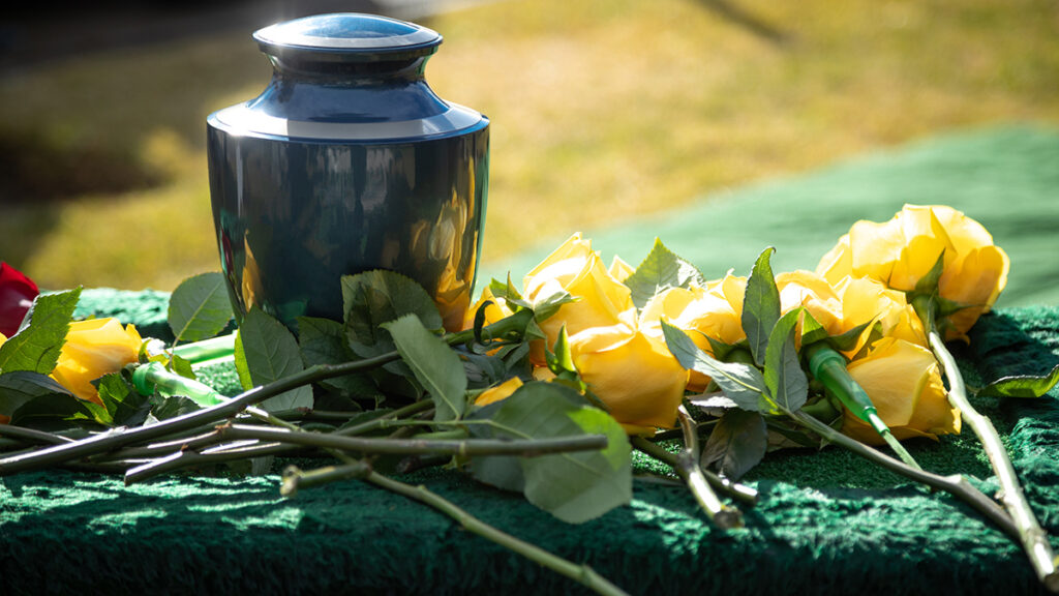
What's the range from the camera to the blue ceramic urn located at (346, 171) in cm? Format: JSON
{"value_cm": 88}
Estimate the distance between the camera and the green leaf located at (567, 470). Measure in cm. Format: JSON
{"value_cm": 76}
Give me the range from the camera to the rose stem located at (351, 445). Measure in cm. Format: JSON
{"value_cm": 76}
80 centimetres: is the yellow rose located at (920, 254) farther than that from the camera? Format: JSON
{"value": true}
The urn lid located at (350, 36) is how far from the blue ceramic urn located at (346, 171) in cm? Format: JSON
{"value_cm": 9}
